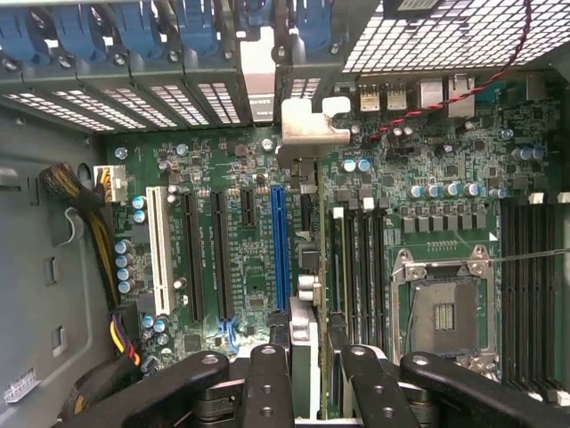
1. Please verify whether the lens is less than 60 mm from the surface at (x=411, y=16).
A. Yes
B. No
B
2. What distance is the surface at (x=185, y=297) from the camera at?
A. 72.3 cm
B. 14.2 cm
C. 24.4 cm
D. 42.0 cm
C
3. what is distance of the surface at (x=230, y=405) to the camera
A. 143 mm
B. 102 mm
B
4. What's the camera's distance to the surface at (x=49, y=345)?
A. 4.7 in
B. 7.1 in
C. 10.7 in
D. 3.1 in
B
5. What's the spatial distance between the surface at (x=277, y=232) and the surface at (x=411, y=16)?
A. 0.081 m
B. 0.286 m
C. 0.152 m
C
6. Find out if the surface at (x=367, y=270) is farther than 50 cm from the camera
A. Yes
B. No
B
